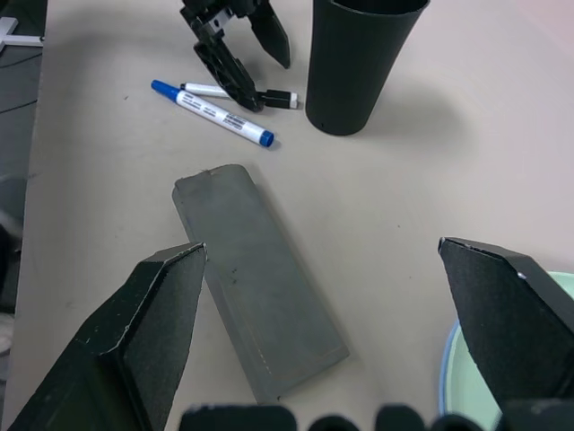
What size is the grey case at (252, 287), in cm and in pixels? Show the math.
Physical size ≈ 15.5 cm
Edge pixels: (190, 177), (304, 379)
Size in pixels = √((304 − 190)² + (379 − 177)²) = 232 px
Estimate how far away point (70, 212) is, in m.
0.251
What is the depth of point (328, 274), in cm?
24.8
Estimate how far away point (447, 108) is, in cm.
34.8
